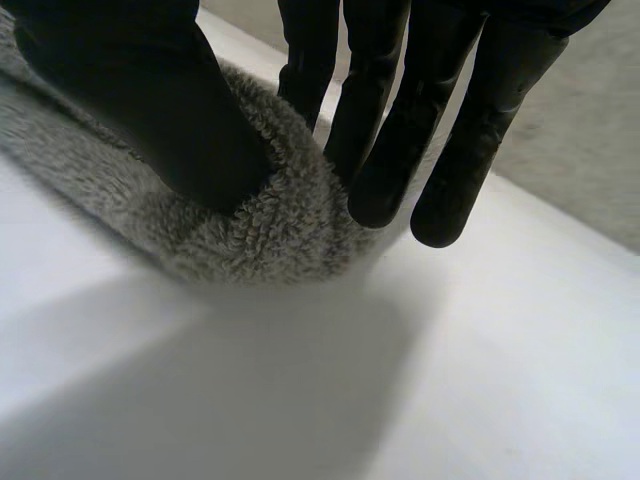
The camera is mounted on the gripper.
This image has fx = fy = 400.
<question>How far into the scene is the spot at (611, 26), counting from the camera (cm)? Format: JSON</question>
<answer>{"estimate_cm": 48.7}</answer>
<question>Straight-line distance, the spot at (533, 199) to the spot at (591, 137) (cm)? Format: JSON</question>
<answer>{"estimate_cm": 10.6}</answer>
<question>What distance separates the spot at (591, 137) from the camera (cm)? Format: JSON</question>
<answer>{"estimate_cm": 52.3}</answer>
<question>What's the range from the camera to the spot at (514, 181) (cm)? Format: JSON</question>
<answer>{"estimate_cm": 58.4}</answer>
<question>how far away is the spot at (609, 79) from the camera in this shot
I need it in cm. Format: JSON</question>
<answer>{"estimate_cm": 50.0}</answer>
